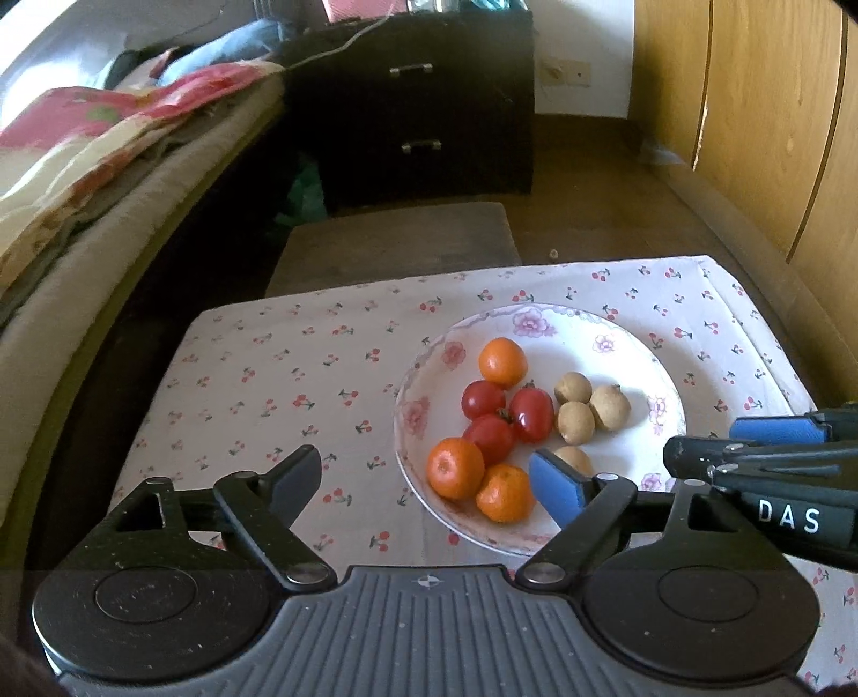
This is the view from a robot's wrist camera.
### If the tomato at <531, 407> were perfectly sharp in this shot, would any blur on the dark drawer chest at <424, 107> come from it being in front of the focus or behind the focus?
Behind the focus.

### Would you be wrong to say the cherry-print cloth at <263, 378> is in neither the centre nor the left of the picture?
Yes.

